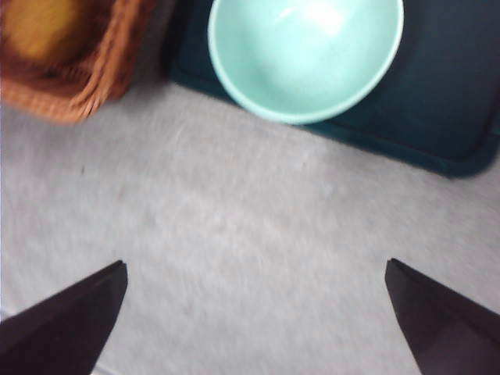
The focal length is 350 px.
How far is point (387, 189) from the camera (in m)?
0.259
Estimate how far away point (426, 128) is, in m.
0.251
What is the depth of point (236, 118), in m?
0.287
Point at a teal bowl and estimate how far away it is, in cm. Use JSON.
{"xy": [298, 62], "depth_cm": 27.3}
